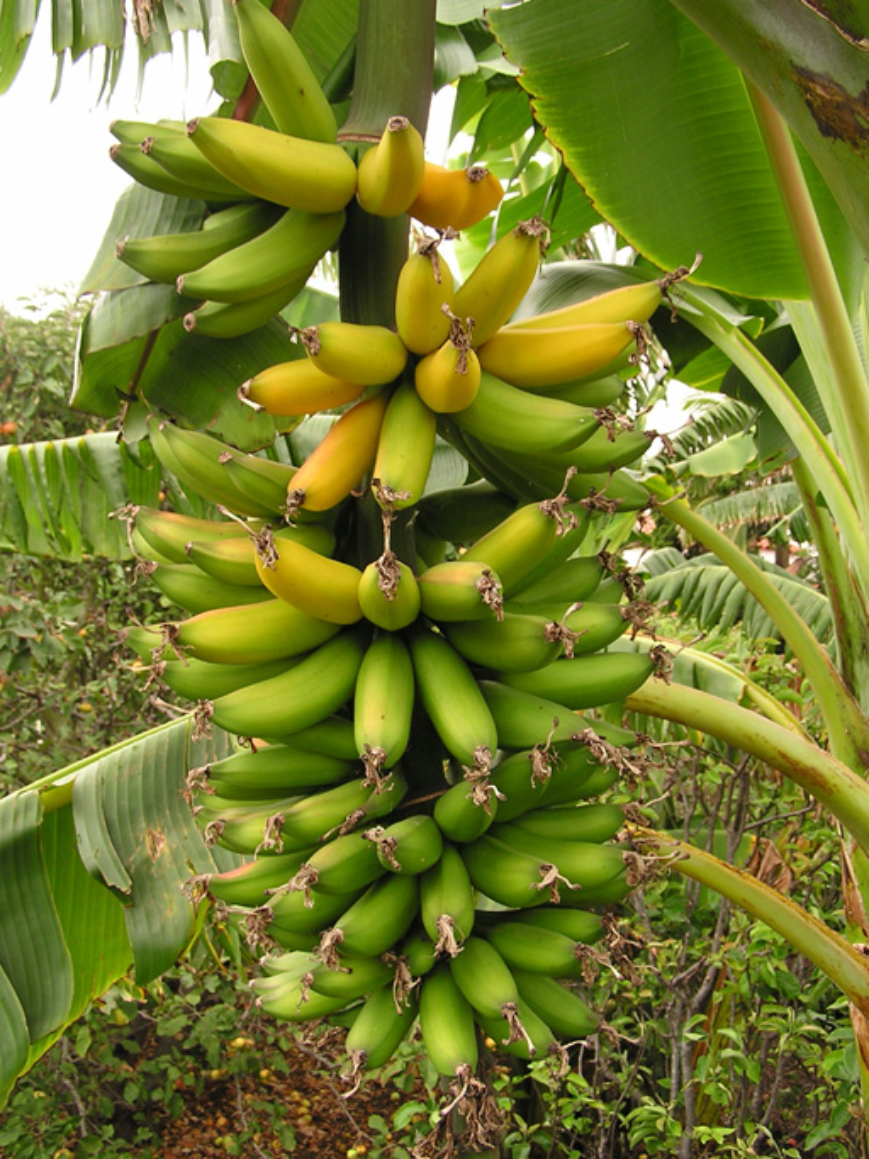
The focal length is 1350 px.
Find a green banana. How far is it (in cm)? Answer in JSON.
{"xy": [265, 258], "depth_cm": 100.9}
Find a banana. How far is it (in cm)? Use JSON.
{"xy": [252, 633], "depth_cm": 102.8}
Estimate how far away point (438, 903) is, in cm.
99.7
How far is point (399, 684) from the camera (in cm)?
100.2
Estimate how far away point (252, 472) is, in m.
1.019
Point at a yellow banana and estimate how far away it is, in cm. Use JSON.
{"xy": [277, 163], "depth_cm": 95.6}
